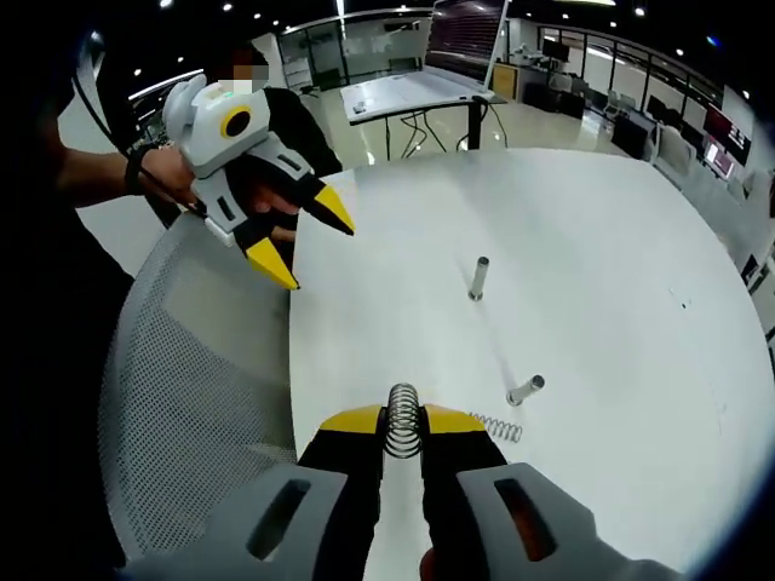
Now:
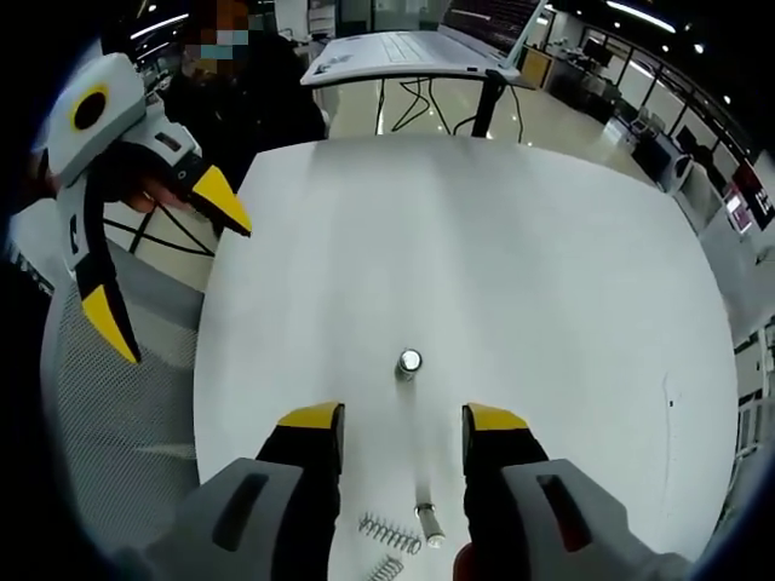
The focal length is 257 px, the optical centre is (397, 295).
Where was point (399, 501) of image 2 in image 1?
[495, 397]
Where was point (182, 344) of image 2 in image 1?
[275, 323]
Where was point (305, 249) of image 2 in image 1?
[376, 239]
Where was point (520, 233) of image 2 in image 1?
[524, 207]
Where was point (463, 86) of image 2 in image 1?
[444, 114]
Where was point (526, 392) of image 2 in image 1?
[561, 301]
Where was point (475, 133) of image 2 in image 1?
[471, 147]
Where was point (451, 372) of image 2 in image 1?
[504, 294]
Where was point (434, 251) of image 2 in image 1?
[469, 226]
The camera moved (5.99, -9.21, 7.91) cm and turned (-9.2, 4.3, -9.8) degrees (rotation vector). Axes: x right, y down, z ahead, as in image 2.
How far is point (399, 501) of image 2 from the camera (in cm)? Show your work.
In image 1: (495, 397)
Lens distortion: too large to triangulate
Depth by eye ≈ 15.7 cm
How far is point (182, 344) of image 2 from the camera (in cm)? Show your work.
In image 1: (275, 323)
Lens distortion: too large to triangulate
Depth by eye ≈ 20.1 cm
